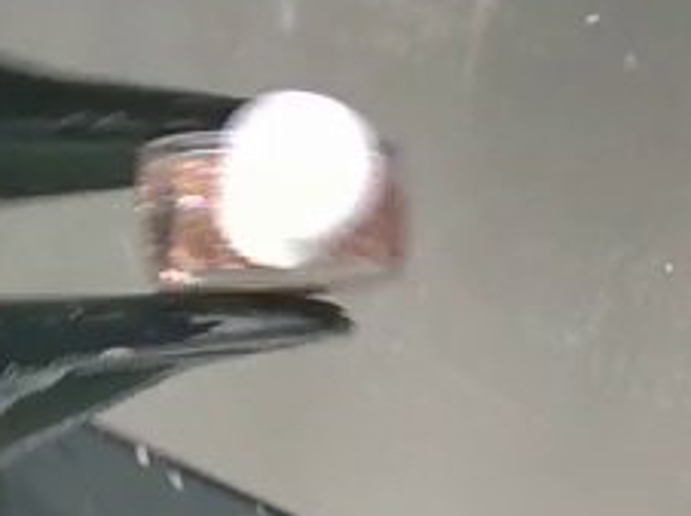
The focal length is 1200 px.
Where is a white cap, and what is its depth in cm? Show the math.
Pixel: (301, 181)
Opposite edges: (220, 175), (379, 185)
Size in the image = √((379 - 220)² + (185 - 175)²) = 159 px
True size ≈ 1.7 cm
Distance from the camera = focal length × true size / size in the image = 1200 × 1.7 / 159 = 12.8 cm
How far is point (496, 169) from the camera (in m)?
0.36
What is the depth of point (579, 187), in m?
0.35
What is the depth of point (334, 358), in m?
0.41
